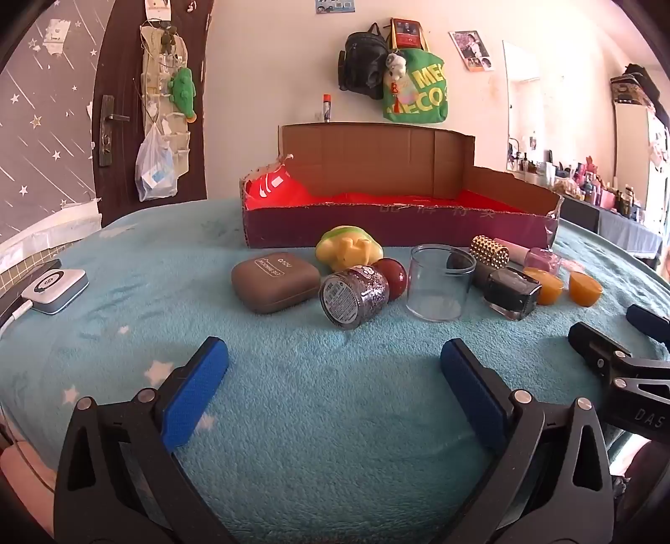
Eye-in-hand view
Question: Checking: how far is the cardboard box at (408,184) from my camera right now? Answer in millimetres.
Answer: 458 millimetres

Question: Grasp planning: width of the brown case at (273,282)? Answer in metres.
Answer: 0.051 metres

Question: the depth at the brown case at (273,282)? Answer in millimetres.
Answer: 141 millimetres

